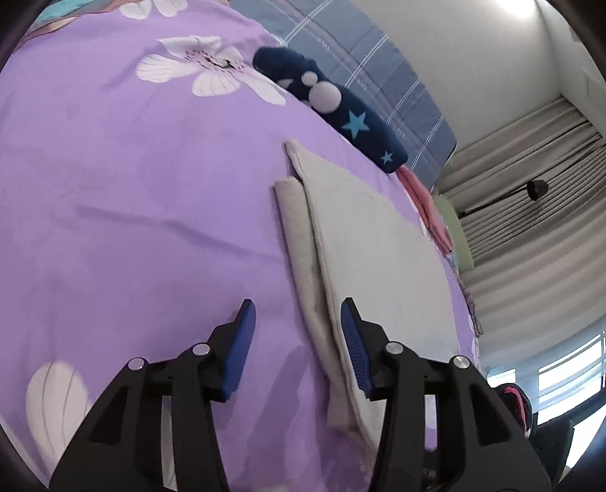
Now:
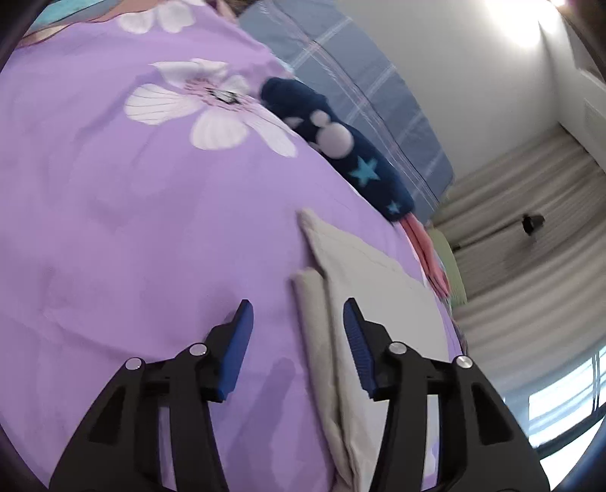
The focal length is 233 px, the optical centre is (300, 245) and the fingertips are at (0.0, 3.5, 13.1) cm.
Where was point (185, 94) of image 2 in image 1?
[185, 62]
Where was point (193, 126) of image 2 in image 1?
[193, 82]
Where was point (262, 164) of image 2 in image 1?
[252, 108]
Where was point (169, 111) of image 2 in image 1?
[172, 73]
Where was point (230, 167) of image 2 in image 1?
[225, 107]
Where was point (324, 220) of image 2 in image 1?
[310, 150]
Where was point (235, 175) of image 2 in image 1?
[229, 112]
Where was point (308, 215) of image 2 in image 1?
[293, 143]
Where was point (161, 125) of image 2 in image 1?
[166, 82]
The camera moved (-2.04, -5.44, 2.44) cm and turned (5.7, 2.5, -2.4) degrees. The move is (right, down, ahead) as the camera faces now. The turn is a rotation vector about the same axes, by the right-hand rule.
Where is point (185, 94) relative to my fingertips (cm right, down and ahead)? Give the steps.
In image 1: (185, 62)
Lens distortion: too large to triangulate
Depth by eye: about 18.5 cm
Right of the camera: about -12.2 cm
Down from the camera: about -15.9 cm
From the fingertips = (right, down, depth) - fingertips = (-12.2, -15.9, 18.5) - (0.0, 3.5, 13.1) = (-12.2, -19.4, 5.4) cm
If I closed now, would that point be between the fingertips? no
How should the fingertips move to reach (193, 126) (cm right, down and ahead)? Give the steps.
In image 1: (193, 82)
Lens distortion: too large to triangulate
Depth by eye: about 16.9 cm
Right of the camera: about -9.3 cm
Down from the camera: about -10.4 cm
From the fingertips = (right, down, depth) - fingertips = (-9.3, -10.4, 16.9) - (0.0, 3.5, 13.1) = (-9.3, -13.9, 3.8) cm
If I closed now, would that point be between the fingertips? no
